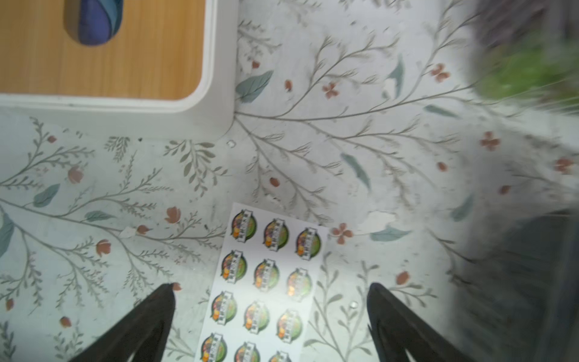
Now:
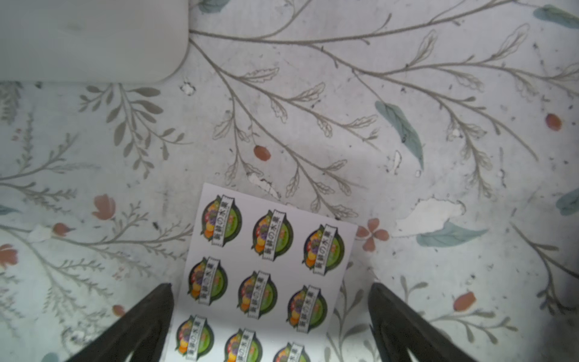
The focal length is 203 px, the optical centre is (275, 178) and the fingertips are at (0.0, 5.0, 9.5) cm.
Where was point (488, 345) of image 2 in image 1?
[421, 308]
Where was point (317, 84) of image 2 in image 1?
[307, 143]
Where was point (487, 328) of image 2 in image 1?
[418, 296]
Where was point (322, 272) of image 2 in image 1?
[308, 258]
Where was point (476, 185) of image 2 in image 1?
[402, 203]
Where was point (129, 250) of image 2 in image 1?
[187, 244]
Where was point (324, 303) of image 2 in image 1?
[310, 280]
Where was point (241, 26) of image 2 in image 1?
[263, 110]
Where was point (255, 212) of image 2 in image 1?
[265, 220]
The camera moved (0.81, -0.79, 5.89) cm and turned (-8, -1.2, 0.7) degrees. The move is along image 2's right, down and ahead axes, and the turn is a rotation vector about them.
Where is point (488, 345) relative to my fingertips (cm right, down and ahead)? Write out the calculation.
Same point in image 1: (421, 308)
Lens distortion: small
With the camera's turn undone = (421, 308) rotated by (8, 1.2, -0.7) degrees = (418, 271)
Shift in y = 271 - 345 = -74 px
Pixels from centre = 271 - 178 = 93 px
Depth = (focal length * move down - pixels from centre * move ahead) / shift = (203 * (-0.79) - 93 * 5.89) / (-74) = (-160.37 - 547.77) / (-74) = -708.14 / (-74) = 9.6 cm
Right of the camera ~ 10.1 cm
Down from the camera ~ 7.4 cm
Offset = (right, down, depth) - fingertips = (10.1, 7.4, 9.6) - (0.0, 5.0, 9.5) = (10.1, 2.4, 0.1) cm
Would closing now pinch that exact spot? no
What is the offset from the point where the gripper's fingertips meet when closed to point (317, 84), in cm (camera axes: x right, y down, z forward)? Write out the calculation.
Same point in image 1: (307, 143)
Lens distortion: small, but non-square pixels can throw off triangulation
Depth by eye ~ 8.9 cm
Right of the camera ~ 1.8 cm
Down from the camera ~ -3.9 cm
Offset = (right, down, depth) - fingertips = (1.8, -3.9, 8.9) - (0.0, 5.0, 9.5) = (1.8, -8.9, -0.6) cm
Would closing now pinch that exact spot? no
